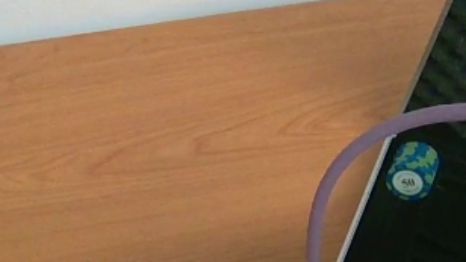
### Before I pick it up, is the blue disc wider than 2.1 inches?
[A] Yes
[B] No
[B]

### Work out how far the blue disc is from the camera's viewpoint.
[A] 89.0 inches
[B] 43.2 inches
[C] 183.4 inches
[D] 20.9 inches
[D]

